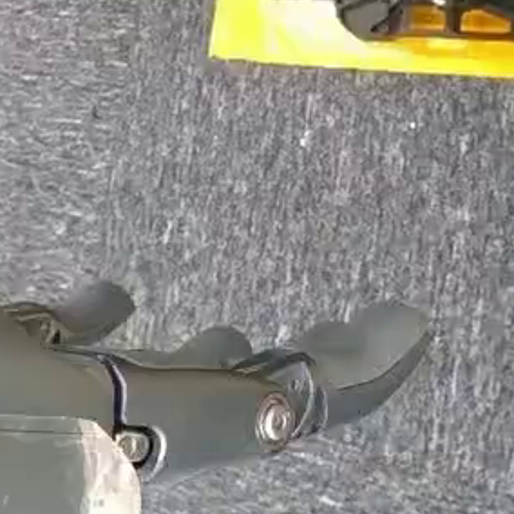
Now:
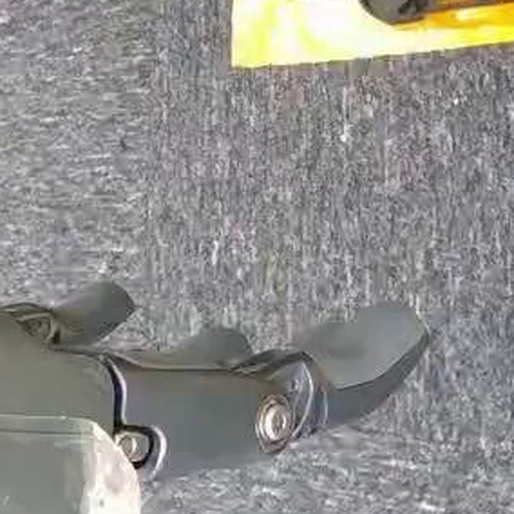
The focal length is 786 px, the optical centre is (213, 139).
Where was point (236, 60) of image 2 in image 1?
[213, 50]
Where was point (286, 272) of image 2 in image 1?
[231, 261]
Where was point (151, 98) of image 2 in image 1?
[127, 73]
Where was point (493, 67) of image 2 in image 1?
[452, 99]
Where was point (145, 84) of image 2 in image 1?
[123, 58]
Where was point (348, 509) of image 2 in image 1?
[255, 491]
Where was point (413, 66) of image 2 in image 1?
[378, 84]
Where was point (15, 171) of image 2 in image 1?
out of view
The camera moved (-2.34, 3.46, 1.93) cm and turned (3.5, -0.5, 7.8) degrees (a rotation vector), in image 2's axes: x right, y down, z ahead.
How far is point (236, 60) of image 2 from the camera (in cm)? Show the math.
In image 1: (213, 50)
Lens distortion: small
Without the rotation = (213, 50) rotated by (-3.5, 0.5, -7.8) degrees = (211, 99)
Shift in y = 99 − 60 = 39 px
Pixels from centre = 99 − 139 = -40 px
Depth = (focal length × move down − pixels from centre × move ahead) ÷ shift = (786 × 3.46 − (-40) × 1.93) ÷ 39 = (2719.56 − (-77.2)) ÷ 39 = 2796.76 ÷ 39 = 71.7 cm
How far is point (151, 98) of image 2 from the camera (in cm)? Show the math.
In image 1: (127, 73)
Lens distortion: small
Without the rotation = (127, 73) rotated by (-3.5, 0.5, -7.8) degrees = (129, 133)
Shift in y = 133 − 98 = 35 px
Pixels from centre = 133 − 139 = -6 px
Depth = (focal length × move down − pixels from centre × move ahead) ÷ shift = (786 × 3.46 − (-6) × 1.93) ÷ 35 = (2719.56 − (-11.58)) ÷ 35 = 2731.14 ÷ 35 = 78.0 cm
